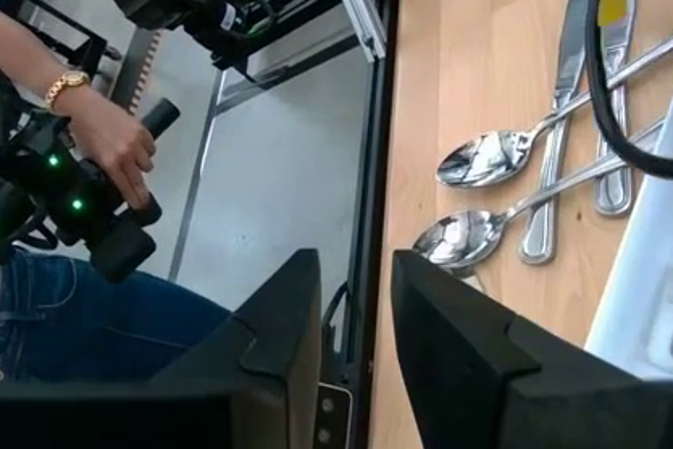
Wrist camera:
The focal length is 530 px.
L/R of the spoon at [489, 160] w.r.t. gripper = right
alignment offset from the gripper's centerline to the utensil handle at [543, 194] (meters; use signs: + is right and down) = +0.134, +0.061
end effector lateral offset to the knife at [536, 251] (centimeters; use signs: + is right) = +12.7
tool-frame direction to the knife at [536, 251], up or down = down
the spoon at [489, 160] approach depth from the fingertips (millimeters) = 233
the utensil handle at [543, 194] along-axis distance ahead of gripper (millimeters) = 205
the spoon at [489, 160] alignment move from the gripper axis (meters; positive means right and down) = +0.109, +0.048
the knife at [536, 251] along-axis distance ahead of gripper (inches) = 7.3
